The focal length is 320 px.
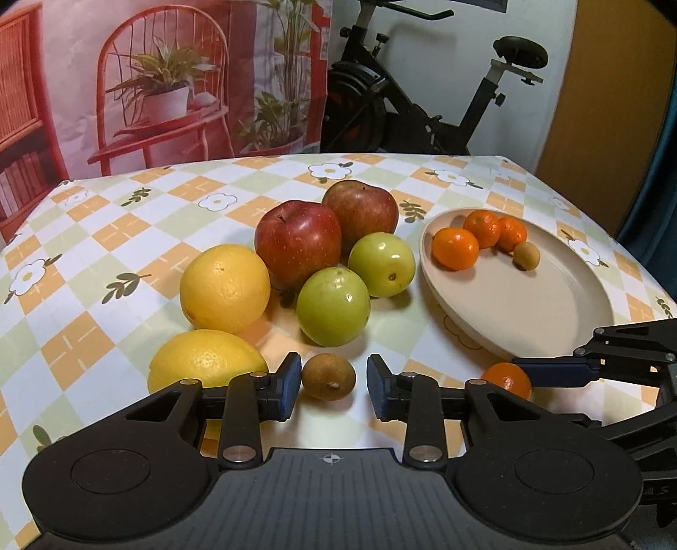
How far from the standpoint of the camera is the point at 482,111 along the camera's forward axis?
94.4 cm

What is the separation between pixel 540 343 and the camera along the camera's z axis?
0.207m

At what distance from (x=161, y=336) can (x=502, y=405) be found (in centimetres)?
20.5

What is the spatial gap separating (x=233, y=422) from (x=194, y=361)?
0.217 ft

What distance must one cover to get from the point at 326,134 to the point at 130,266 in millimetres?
1321

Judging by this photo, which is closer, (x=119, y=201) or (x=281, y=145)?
(x=119, y=201)

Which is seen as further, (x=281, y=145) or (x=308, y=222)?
(x=281, y=145)

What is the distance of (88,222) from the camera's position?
0.290 meters

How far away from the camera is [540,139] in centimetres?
106.6

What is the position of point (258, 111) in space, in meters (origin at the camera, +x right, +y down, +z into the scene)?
(-0.254, -0.595, 0.947)

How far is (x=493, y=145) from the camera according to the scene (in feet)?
4.006

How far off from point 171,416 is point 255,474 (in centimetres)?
3.4

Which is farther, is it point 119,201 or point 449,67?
point 449,67

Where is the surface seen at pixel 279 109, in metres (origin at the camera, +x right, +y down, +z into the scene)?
(-0.192, -0.640, 1.018)

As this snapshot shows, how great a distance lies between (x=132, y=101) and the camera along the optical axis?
56.6 cm

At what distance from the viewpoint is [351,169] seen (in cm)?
41.6

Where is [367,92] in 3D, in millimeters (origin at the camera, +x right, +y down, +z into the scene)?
(144, -793, 1127)

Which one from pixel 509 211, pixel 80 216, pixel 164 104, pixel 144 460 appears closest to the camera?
pixel 144 460

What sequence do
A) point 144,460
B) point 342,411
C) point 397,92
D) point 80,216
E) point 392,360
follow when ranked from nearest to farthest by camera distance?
point 144,460 → point 342,411 → point 392,360 → point 80,216 → point 397,92

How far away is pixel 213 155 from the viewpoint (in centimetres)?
88.2

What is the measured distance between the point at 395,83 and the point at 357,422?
1.321 metres

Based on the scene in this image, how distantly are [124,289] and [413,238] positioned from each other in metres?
0.268

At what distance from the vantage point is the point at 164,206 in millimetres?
319
